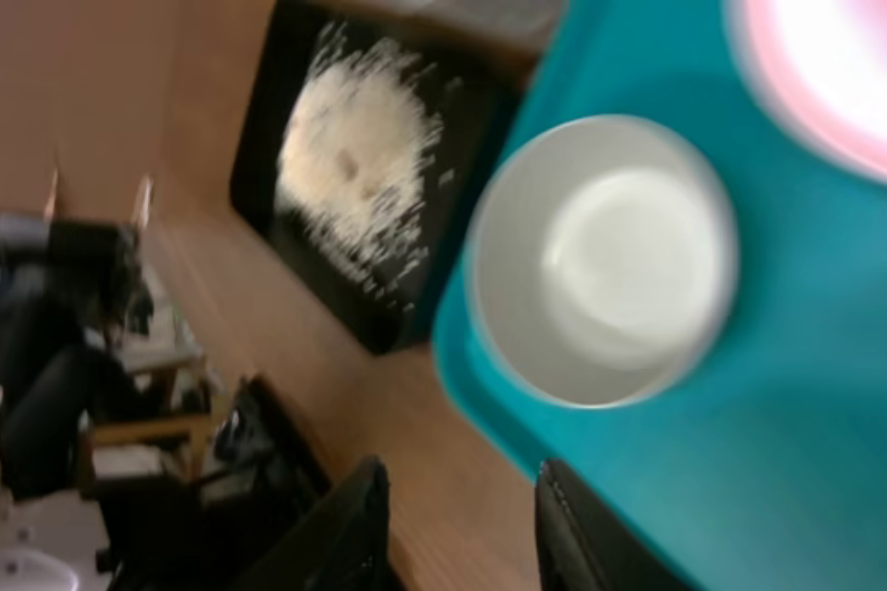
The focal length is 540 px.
Which vertical rule-of-thirds line is the pink plate at (868, 68) farther from: left or right?
left
Would a gripper entering from the right border of the photo reach the white bowl at (601, 290) sooner than one entering from the left border?
yes
